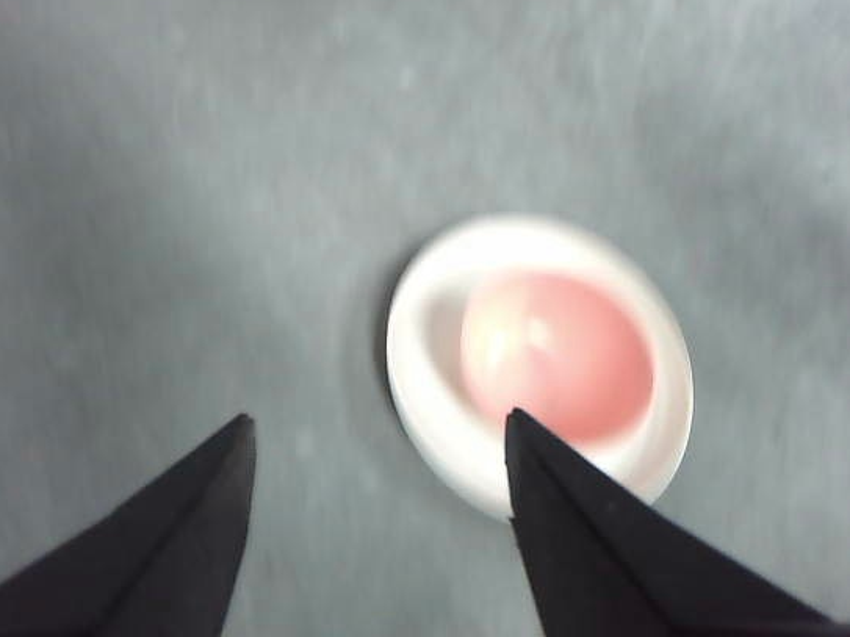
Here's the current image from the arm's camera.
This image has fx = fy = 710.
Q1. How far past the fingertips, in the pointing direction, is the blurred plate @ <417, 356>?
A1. About 0.298 m

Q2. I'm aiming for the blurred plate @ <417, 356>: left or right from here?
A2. Right

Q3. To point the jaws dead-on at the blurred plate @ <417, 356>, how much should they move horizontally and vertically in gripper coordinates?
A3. Right: 0.021 m and down: 0.143 m

